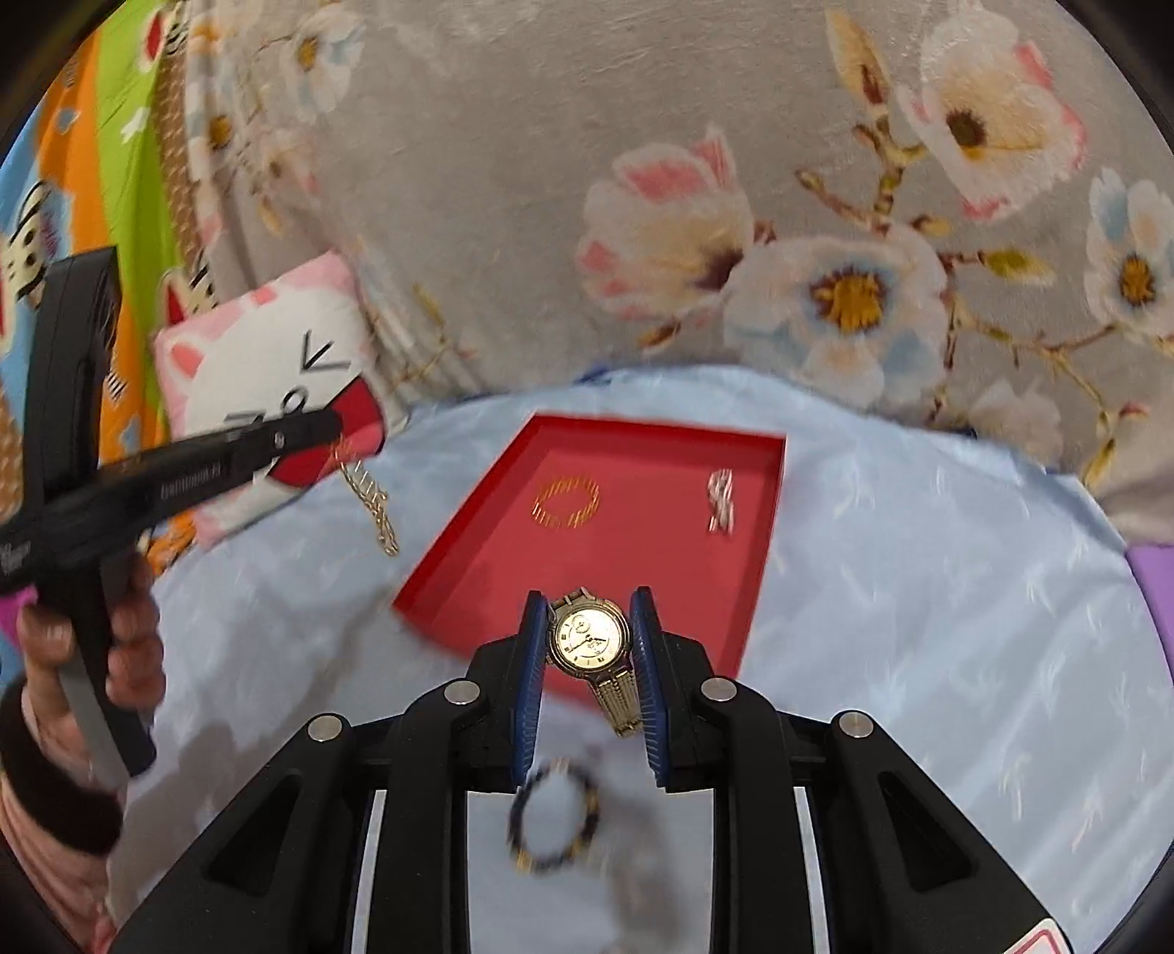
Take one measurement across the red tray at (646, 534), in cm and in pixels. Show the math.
True size ≈ 25.8 cm
Opposite edges: (444, 530), (767, 554)
Apparent size = √((767 − 444)² + (554 − 530)²) = 324 px
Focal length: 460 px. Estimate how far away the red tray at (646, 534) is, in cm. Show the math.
Distance = focal length × true size ÷ apparent size = 460 × 25.8 ÷ 324 = 36.6 cm
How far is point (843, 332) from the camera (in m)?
0.347
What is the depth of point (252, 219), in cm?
48.5
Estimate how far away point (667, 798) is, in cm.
21.8
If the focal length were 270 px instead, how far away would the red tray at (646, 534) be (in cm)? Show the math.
Distance = focal length × true size ÷ apparent size = 270 × 25.8 ÷ 324 = 21.5 cm
